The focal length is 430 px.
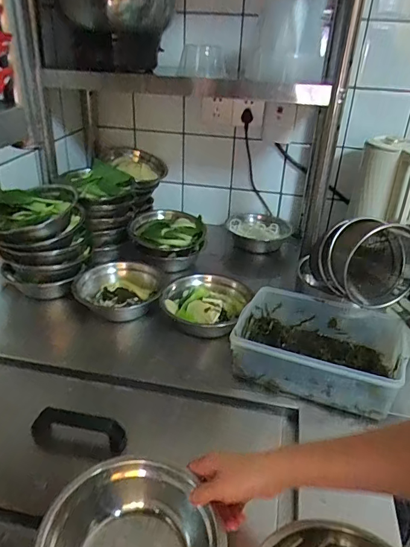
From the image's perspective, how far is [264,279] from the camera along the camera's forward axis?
1.171m

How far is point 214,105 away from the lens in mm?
1105

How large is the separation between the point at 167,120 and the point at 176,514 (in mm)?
958

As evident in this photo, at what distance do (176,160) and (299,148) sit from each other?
36.6 centimetres

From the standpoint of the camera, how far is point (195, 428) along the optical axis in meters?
0.700

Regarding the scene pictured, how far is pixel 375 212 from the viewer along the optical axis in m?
1.224

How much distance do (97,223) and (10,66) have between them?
523 millimetres

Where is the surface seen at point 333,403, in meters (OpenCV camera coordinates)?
(0.206, 0.208, 0.687)

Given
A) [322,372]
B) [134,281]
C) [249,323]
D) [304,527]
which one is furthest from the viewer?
[134,281]

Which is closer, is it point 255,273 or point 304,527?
point 304,527

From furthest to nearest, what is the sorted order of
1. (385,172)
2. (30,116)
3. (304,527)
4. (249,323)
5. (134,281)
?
(385,172), (134,281), (249,323), (30,116), (304,527)

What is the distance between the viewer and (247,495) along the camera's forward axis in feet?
1.510

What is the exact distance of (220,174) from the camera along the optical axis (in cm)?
126.8

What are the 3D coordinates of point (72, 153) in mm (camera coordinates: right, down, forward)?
(-373, -338, 1198)

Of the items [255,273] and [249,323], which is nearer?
[249,323]

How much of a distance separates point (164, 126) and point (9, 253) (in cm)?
55.9

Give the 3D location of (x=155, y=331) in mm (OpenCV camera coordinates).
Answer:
(-98, 116, 849)

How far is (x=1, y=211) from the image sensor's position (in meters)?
0.873

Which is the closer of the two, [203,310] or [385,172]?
[203,310]

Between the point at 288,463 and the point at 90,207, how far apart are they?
2.376 ft

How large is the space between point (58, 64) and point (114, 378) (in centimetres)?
79.4

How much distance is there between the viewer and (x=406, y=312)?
0.782 meters

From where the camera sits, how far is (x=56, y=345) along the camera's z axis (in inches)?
35.44
